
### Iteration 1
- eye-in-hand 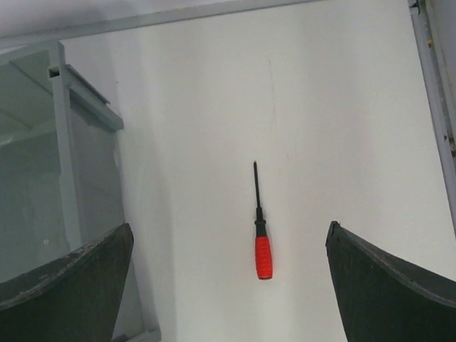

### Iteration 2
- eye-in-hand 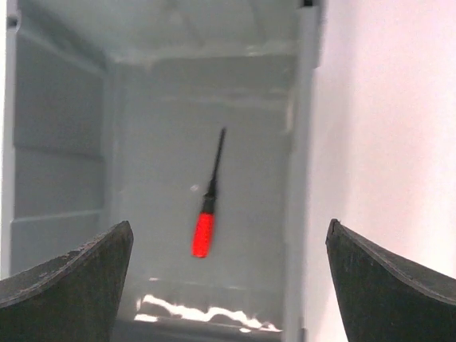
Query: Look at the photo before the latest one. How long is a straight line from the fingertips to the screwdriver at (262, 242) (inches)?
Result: 12.7in
